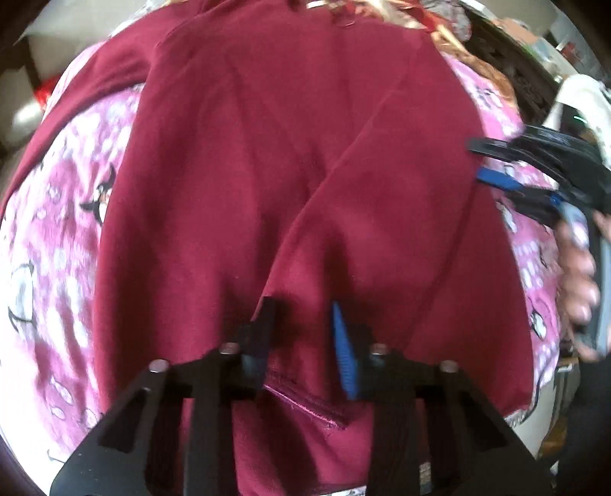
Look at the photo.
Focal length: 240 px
Do you see a dark red long-sleeved sweater anywhere? Yep
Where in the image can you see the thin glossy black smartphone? This photo doesn't show any thin glossy black smartphone.
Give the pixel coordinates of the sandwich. I can't see the sandwich here.
